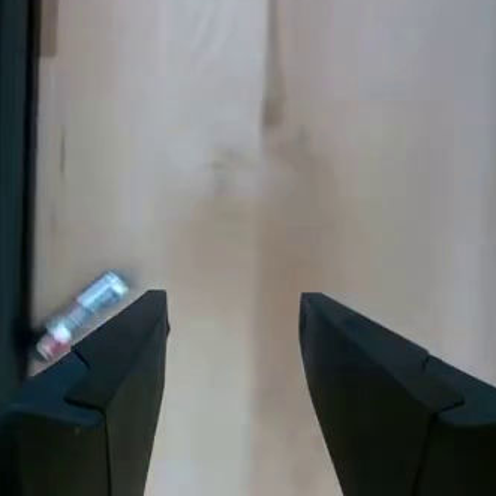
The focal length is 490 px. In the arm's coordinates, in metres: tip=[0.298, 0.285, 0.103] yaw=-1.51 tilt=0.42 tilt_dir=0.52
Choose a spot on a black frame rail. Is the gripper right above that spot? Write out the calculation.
Black frame rail: at (3, 182)
Spot straight below the gripper: (264, 284)
Error right in the image ≈ -0.104 m
Error up in the image ≈ 0.042 m
Image right, in the arm's axes = (cos(yaw), sin(yaw)) = (cos(-1.51), sin(-1.51)) = (0.061, -0.998)
Image up, in the arm's axes = (-sin(yaw), cos(yaw)) = (0.998, 0.061)
Move = error right · image right + error up · image up = -0.104 · (0.061, -0.998) + 0.042 · (0.998, 0.061) = (0.036, 0.106) m
New position = tip + move = (0.298, 0.285) + (0.036, 0.106) = (0.334, 0.391) m
Length of the move = √(0.036² + 0.106²) = 0.112 m
Lined up (within 0.02 m)? 0.112 ≥ 0.02, so no
